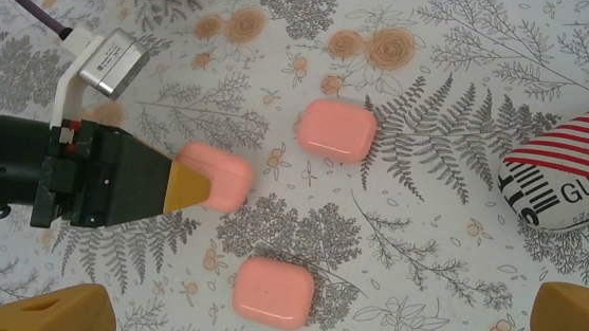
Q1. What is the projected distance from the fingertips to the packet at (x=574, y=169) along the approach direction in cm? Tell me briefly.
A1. Roughly 14.9 centimeters ahead of the tips.

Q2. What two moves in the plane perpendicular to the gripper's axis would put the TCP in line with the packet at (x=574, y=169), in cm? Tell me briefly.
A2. Move 15.1 centimeters to the right and 4.6 centimeters down.

